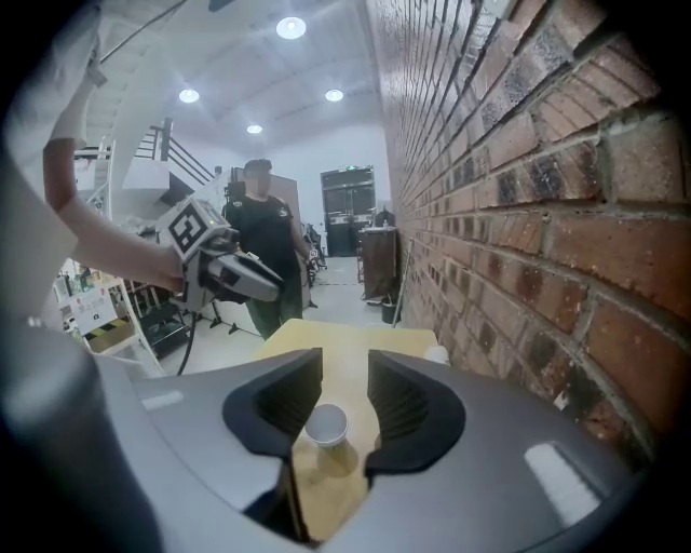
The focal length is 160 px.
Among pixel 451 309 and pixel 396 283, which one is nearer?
pixel 451 309

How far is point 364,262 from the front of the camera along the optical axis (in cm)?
201.7

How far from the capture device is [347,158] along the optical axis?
4706mm

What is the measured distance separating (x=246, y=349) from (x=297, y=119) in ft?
21.993

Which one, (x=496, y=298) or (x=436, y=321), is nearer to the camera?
(x=496, y=298)

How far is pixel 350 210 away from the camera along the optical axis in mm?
5283

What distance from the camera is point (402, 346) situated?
0.495m

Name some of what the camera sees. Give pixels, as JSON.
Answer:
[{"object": "upright cup", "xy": [325, 422]}]

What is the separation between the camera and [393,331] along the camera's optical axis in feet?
1.905

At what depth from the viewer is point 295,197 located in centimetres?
200.6

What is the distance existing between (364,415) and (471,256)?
0.412m

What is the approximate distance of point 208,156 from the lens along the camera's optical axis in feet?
10.057

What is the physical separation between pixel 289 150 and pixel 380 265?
542.6cm

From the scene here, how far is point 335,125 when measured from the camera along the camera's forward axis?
171.36 inches

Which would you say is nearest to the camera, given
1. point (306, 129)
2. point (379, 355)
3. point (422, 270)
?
point (379, 355)

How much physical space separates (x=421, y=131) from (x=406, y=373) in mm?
827

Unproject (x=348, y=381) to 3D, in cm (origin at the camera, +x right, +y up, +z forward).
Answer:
(0.9, -29.9, 38.2)

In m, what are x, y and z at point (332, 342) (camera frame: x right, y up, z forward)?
(-0.045, -0.259, 0.542)
